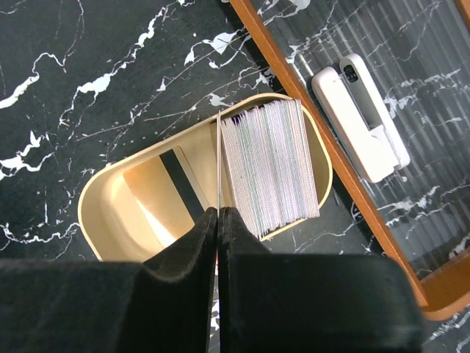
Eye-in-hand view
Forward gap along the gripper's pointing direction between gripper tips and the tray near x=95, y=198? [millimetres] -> around 51 mm
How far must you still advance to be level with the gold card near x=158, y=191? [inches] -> around 2.7 in
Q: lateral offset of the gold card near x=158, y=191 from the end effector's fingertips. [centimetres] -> left 5.7 cm
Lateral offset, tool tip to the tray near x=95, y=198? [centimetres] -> left 10.1 cm
